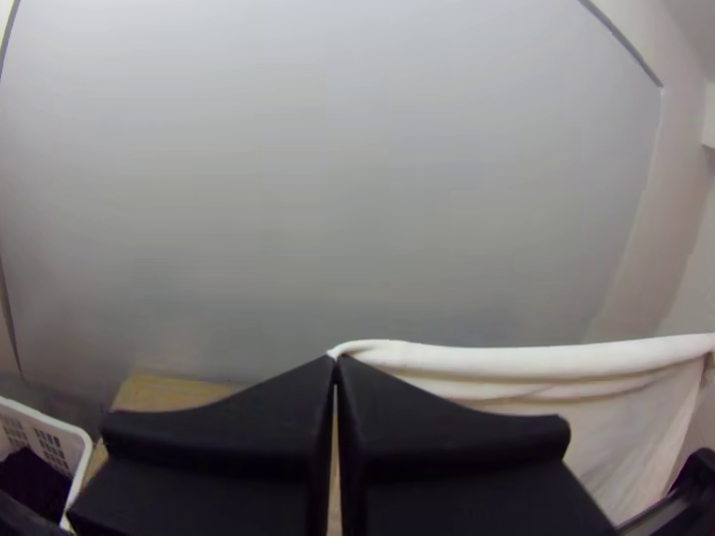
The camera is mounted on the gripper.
3D dist the surface at x=260, y=257 to the surface at x=579, y=205:
0.82 m
3D dist the surface at x=363, y=29 to the surface at x=404, y=56:
0.09 m
3D dist the surface at x=406, y=269 to the surface at x=506, y=174:
0.32 m
the surface at x=404, y=56 depth value:
0.56 m
distant one of the surface at x=218, y=453, the surface at x=363, y=29:
The surface at x=363, y=29
measured depth of the surface at x=506, y=174:
0.70 m
